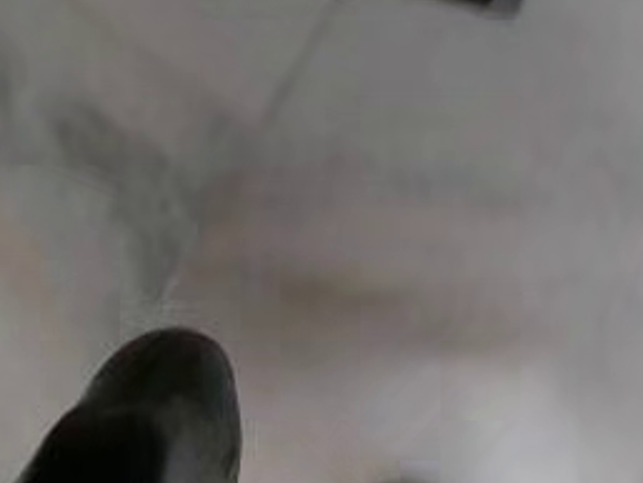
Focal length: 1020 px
Query: Work out how far the spot at pixel <349, 11> is from the camera's viewpoint. I need it in centimetres. Answer in a sentence.
Result: The camera is separated from the spot at pixel <349, 11> by 69.4cm.
Query: Distance between the spot at pixel <88, 336> and the spot at pixel <389, 128> please
I need it in centimetres. Answer in a sentence.
Result: In the real scene, the spot at pixel <88, 336> and the spot at pixel <389, 128> are separated by 24.3cm, point to point.
Query: Range to the spot at pixel <616, 336> in centimetres? Answer in a sentence.
Result: The range from the camera to the spot at pixel <616, 336> is 64.3cm.
Query: Compute the depth of the spot at pixel <88, 336> in camera coordinates. I need it in centimetres. Answer in a sentence.
Result: Along the camera's viewing axis, the spot at pixel <88, 336> is 67.8cm out.
